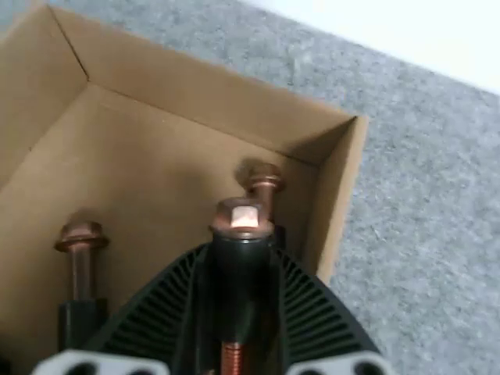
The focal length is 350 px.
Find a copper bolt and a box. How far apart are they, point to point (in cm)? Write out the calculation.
Copper bolt: pixel (80, 238), depth ≈ 14.3 cm
Box: pixel (127, 133), depth ≈ 18.4 cm
Gap in the image plane ≈ 4.9 cm
Depth gap = 18.4 − 14.3 = 4.1 cm
Straight-line distance = √(gap in the image plane² + depth gap²) = √(4.9² + 4.1²) = 6.4 cm
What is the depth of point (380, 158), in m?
0.194
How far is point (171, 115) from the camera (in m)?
0.190
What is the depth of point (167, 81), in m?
0.166
